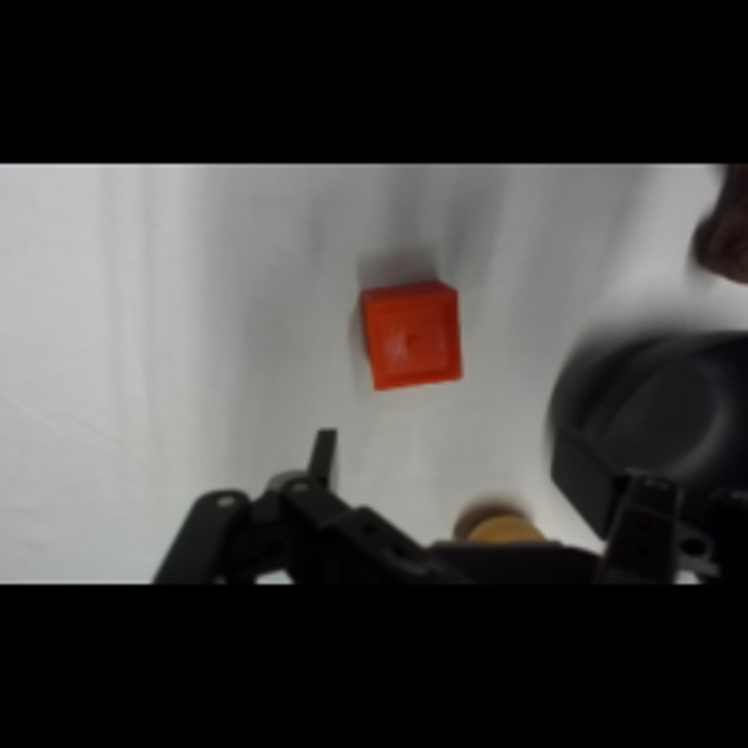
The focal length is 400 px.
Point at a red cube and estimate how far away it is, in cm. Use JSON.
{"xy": [412, 332], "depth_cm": 24.0}
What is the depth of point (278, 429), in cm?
31.4
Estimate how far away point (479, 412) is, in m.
0.315
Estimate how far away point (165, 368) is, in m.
0.295
